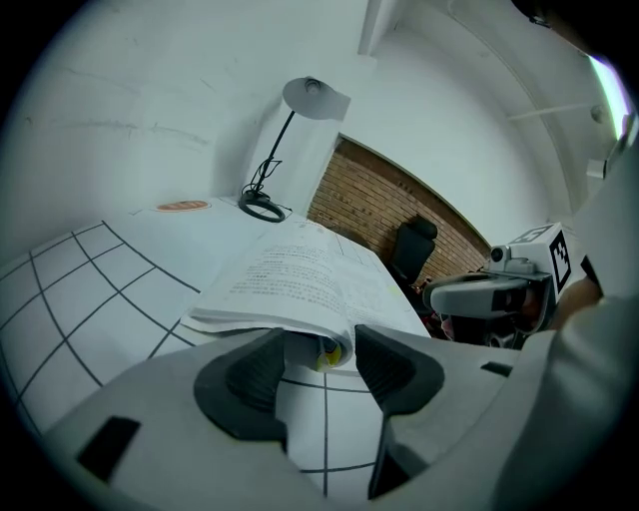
Looking at this photo, is pixel column 206, row 341 farther from the camera than the dark chair at pixel column 414, row 244? Reply YES or NO. NO
Would you say pixel column 398, row 169 sits under 7 ft away from the camera? Reply YES or NO. YES
Estimate the distance between the camera and pixel column 374, row 161. Pixel column 374, row 161 has a depth from the camera of 4.2 ft.
